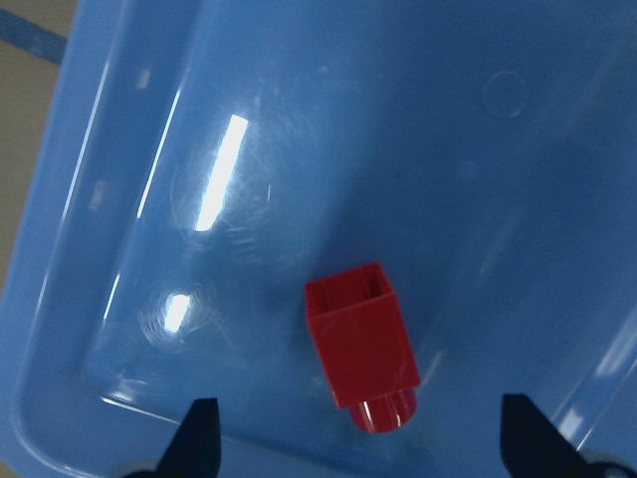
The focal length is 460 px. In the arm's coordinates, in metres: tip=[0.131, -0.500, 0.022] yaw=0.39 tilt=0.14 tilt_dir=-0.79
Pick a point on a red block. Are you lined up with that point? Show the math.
Red block: at (354, 318)
Going straight down, the gripper lands at: (356, 403)
Offset right in the image ≈ 0.000 m
Offset up in the image ≈ 0.031 m
Image right, in the arm's axes = (cos(yaw), sin(yaw)) = (cos(0.39), sin(0.39)) = (0.925, 0.380)
Image up, in the arm's axes = (-sin(yaw), cos(yaw)) = (-0.380, 0.925)
Move = offset right × image right + offset up × image up = 0.000 × (0.925, 0.380) + 0.031 × (-0.380, 0.925) = (-0.012, 0.029) m
Target = tip + move = (0.131, -0.500) + (-0.012, 0.029) = (0.119, -0.471) m
Length of the move = √((-0.012)² + 0.029²) = 0.031 m
Lined up (within 0.02 m)? 0.031 ≥ 0.02, so no
